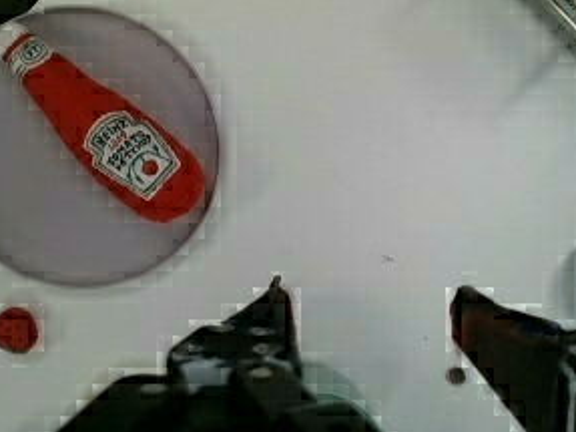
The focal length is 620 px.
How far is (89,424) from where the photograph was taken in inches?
3.59

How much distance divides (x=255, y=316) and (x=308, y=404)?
5.5cm

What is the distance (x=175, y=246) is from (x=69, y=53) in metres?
0.199

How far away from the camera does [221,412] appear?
0.102 meters

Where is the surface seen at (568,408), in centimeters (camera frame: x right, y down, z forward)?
(5.3, 3.7, 12.2)

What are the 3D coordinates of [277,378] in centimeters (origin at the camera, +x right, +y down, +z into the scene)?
(-0.2, 2.8, 10.7)

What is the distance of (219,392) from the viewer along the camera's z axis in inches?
4.17

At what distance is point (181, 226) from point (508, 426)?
352 mm

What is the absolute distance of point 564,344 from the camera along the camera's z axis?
13.1 cm

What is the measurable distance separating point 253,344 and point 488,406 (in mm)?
522

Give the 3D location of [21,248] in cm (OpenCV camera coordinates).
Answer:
(-24.1, 2.9, 54.9)

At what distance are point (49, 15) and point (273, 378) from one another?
1.742 ft

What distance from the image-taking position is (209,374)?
0.363 ft

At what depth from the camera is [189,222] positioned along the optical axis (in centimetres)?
55.8

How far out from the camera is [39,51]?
517 millimetres

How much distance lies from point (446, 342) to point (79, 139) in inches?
14.77

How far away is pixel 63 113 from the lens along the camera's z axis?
0.507 meters

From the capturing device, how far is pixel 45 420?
1.855 ft
